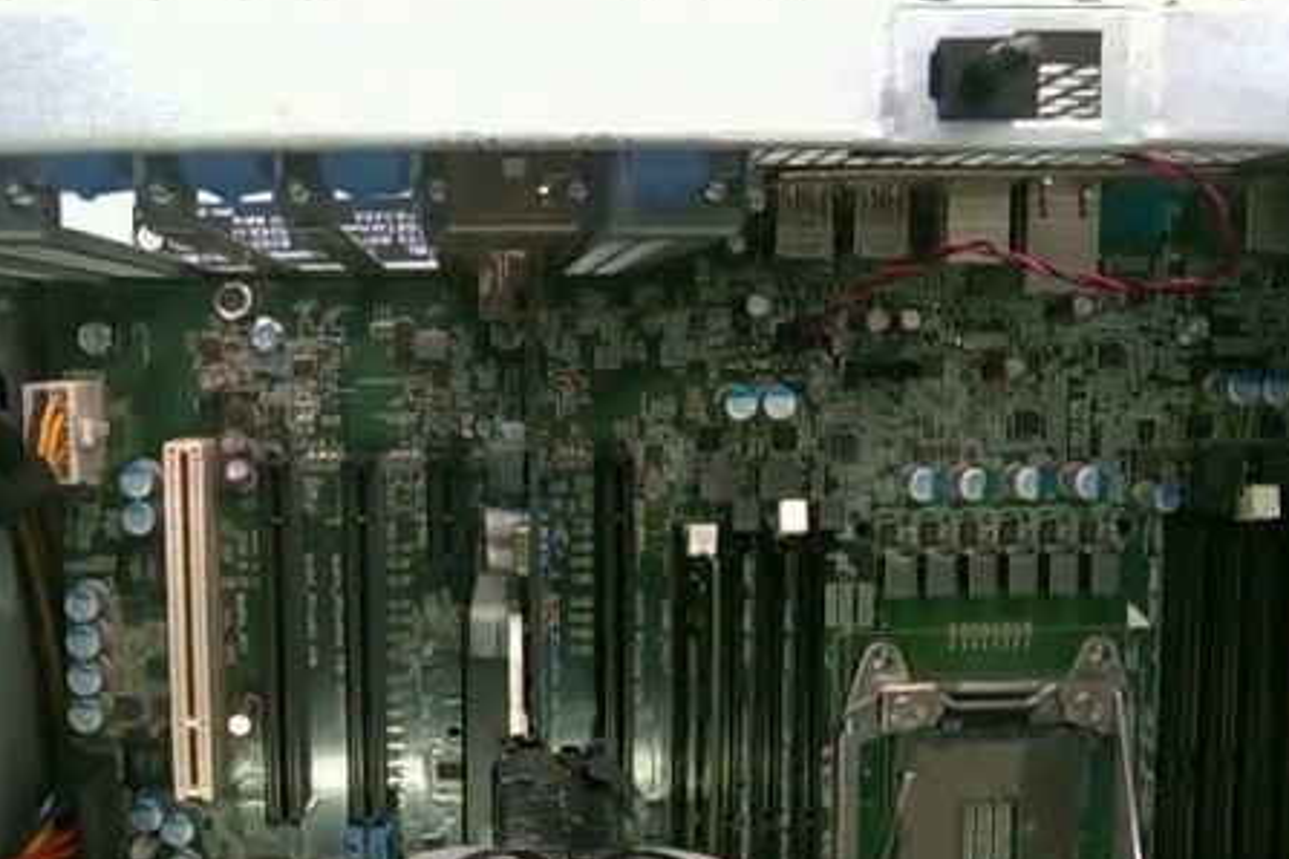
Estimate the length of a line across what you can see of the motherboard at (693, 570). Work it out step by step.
Actual span: about 28.4 cm
Edges: (68, 566), (1210, 575)
Span in the image = sqrt((1210 - 68)^2 + (575 - 566)^2) = 1142 px
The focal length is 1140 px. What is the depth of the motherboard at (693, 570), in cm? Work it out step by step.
Depth = focal length * actual span / span in the image = 1140 * 28.4 / 1142 = 28.4 cm
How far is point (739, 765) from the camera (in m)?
0.284
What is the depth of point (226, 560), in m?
0.279
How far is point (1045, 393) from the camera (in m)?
0.281
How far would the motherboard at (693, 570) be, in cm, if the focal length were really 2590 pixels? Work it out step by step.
Depth = focal length * actual span / span in the image = 2590 * 28.4 / 1142 = 64.4 cm
